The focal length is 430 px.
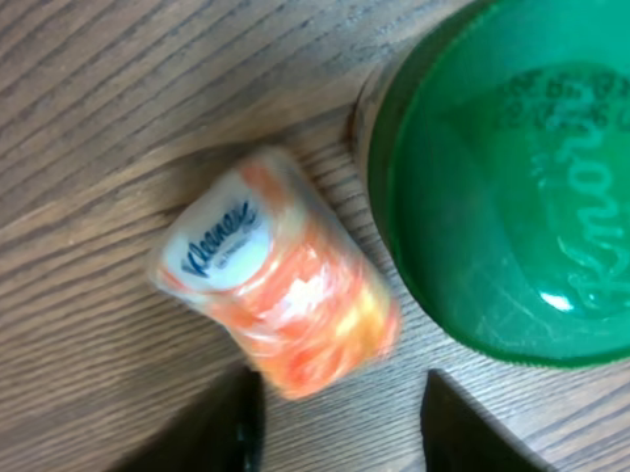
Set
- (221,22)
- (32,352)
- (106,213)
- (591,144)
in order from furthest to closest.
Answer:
(32,352), (106,213), (221,22), (591,144)

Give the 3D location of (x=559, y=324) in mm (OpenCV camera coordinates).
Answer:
(40, 14, 67)

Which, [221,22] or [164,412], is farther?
[164,412]

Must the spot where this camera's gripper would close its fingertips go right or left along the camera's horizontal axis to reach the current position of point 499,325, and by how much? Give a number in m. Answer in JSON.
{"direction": "right", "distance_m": 0.026}

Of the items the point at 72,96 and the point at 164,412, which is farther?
the point at 164,412

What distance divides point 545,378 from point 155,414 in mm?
167

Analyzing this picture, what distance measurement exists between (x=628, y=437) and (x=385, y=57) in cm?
19.5

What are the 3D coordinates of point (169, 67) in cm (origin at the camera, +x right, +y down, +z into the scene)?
(-4.6, -5.4, 13.9)

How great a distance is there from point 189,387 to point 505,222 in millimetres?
158

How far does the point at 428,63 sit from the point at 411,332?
0.127 m

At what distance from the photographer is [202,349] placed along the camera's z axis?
17.4 centimetres

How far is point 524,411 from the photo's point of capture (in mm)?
179

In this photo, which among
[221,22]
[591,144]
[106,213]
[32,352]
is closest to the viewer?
[591,144]

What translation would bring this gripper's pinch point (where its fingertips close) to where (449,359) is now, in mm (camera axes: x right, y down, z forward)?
(51, 17, 77)

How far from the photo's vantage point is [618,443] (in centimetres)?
18.4

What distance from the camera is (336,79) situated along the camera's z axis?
138mm

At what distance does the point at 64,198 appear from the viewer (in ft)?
0.507

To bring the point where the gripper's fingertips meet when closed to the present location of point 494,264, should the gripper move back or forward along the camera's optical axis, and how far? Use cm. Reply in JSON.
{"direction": "back", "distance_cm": 3.1}

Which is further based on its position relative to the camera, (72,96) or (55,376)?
(55,376)

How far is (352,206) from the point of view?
15.1 cm

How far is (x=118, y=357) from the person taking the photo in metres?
0.176

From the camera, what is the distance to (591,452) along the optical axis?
0.186 m

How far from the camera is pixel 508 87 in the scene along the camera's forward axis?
0.057 metres

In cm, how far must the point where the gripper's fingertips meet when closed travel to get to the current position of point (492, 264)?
4.9

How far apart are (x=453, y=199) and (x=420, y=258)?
0.035 feet

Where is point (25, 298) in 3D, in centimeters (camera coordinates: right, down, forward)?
(-11.1, 2.4, 16.9)

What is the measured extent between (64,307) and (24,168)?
5.4cm
